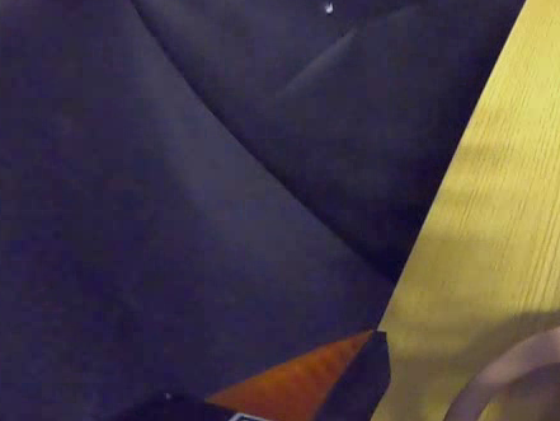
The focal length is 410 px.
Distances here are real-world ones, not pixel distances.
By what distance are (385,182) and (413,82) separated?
0.147 metres

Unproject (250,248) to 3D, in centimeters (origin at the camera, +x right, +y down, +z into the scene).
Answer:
(-3.7, 5.0, 48.4)

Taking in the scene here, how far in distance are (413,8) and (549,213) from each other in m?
0.350

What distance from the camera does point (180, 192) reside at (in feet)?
1.387

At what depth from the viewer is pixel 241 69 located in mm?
401

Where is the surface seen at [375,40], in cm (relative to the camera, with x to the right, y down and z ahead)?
(9.7, -22.2, 42.6)

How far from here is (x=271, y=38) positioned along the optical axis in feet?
1.307

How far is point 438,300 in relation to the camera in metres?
0.205

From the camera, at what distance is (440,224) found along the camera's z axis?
225mm

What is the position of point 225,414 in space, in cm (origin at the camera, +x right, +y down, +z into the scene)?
(-2.2, 5.9, 9.6)

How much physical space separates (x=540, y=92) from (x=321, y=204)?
11.90 inches

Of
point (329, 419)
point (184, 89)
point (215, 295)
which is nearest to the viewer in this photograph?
point (329, 419)

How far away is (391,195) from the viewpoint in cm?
50.9

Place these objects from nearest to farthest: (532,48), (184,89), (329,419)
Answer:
(329,419) → (532,48) → (184,89)

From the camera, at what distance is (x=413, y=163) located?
49.7cm

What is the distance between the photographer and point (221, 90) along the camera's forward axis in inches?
15.78

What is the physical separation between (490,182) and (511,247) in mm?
50

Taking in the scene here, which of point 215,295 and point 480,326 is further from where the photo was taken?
point 215,295

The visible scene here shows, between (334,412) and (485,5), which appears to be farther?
(485,5)

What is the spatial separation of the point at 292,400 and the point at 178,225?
1.153 feet

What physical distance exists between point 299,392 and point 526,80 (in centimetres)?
27.7

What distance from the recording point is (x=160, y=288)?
454mm

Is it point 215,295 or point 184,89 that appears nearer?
point 184,89
